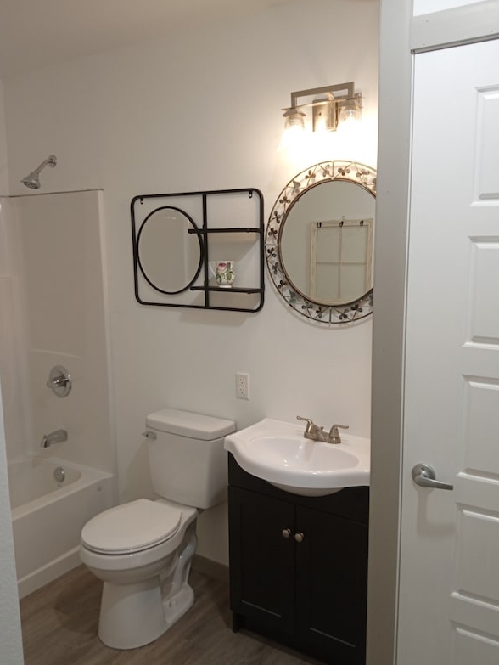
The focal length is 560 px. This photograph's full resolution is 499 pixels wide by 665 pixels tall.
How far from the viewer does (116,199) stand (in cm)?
294

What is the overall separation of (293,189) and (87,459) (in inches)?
78.1

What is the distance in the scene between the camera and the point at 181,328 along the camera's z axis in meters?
2.81

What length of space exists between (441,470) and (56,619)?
1.95 m

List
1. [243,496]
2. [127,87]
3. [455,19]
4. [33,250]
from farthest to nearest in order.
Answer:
[33,250], [127,87], [243,496], [455,19]

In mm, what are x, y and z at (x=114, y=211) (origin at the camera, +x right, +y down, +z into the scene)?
(-714, -640, 2960)

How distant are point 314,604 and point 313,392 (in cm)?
83

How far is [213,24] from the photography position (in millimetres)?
2475

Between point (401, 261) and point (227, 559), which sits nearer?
point (401, 261)

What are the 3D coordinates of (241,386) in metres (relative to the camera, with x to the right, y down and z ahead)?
(-0.04, 0.25, 2.63)

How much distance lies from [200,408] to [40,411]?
1.26 metres

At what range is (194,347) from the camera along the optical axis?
2777 mm

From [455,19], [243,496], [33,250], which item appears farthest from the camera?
[33,250]

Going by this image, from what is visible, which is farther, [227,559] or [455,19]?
[227,559]

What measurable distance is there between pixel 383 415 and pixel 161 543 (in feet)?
3.95

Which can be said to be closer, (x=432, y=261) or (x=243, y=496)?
(x=432, y=261)

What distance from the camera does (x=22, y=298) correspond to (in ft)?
11.3

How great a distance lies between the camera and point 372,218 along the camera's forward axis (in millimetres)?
2152

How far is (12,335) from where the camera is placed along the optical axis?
343cm

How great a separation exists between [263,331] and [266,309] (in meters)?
0.10

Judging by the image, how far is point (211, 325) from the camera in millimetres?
2691

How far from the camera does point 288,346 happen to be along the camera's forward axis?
2448 millimetres

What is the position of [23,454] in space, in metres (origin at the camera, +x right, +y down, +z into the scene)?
(-1.42, 0.77, 3.51)
